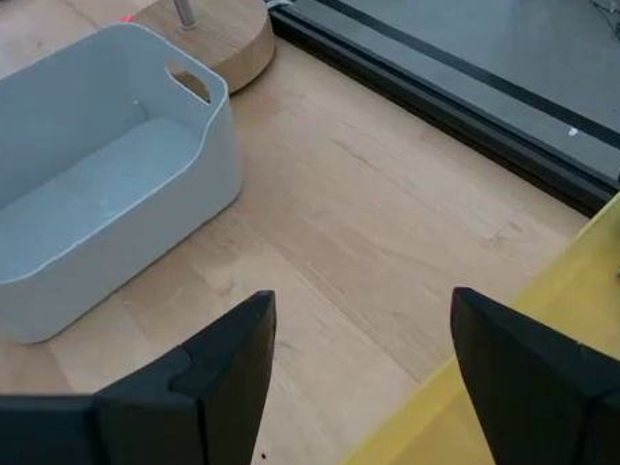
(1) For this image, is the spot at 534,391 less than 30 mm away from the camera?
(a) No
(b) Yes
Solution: a
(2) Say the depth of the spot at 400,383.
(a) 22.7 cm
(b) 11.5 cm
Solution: a
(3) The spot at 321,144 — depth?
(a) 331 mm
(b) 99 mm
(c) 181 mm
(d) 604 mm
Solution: a
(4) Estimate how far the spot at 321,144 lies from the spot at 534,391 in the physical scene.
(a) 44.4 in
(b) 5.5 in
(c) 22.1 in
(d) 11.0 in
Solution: d
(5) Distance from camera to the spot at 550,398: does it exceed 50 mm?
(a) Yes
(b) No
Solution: a
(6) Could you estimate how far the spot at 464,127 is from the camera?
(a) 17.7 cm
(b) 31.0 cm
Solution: b
